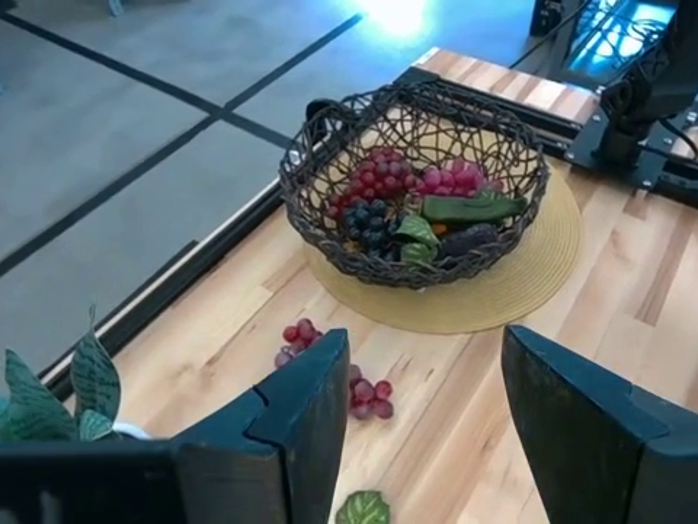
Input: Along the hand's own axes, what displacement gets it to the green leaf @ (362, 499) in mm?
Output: 27mm left, then 284mm down, then 226mm forward
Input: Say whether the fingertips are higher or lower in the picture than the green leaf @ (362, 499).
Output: higher
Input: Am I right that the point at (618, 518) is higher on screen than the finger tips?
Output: no
